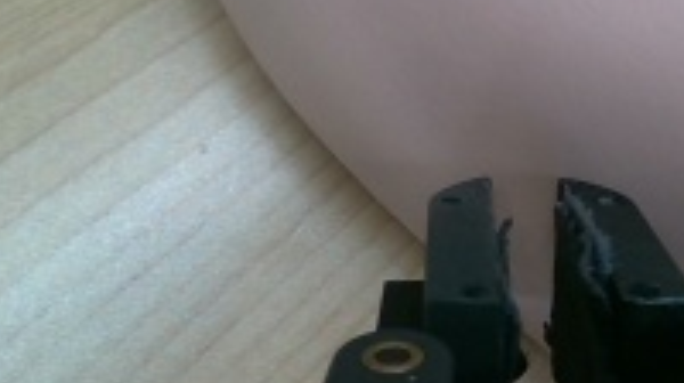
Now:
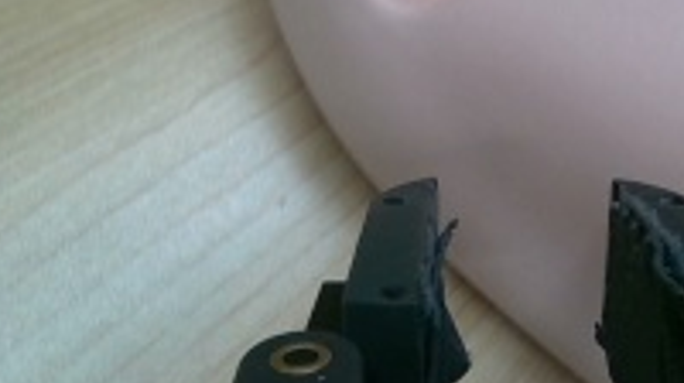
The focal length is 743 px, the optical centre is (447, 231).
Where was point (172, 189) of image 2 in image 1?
[71, 134]
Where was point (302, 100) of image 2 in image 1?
[230, 28]
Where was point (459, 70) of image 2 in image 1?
out of view
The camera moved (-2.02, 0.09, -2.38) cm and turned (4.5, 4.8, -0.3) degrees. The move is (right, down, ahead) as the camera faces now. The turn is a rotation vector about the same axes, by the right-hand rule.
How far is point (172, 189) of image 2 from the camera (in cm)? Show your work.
Same point in image 1: (71, 134)
Lens distortion: small
Corrected for the turn = (71, 134) rotated by (-4.5, -4.8, 0.3) degrees = (-7, 187)
Disparity in x = -7 - 172 = -179 px
Pixels from centre = -7 - 447 = -454 px
Depth = (focal length × move right - pixels from centre × move ahead) / disparity = (743 × (-2.02) - (-454) × (-2.38)) / (-179) = (-1500.86 - 1080.52) / (-179) = -2581.38 / (-179) = 14.4 cm
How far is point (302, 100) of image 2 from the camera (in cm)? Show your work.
Same point in image 1: (230, 28)
Lens distortion: small
Corrected for the turn = (230, 28) rotated by (-4.5, -4.8, 0.3) degrees = (166, 83)
Disparity in x = 166 - 302 = -136 px
Pixels from centre = 166 - 447 = -281 px
Depth = (focal length × move right - pixels from centre × move ahead) / disparity = (743 × (-2.02) - (-281) × (-2.38)) / (-136) = (-1500.86 - 668.78) / (-136) = -2169.64 / (-136) = 16.0 cm
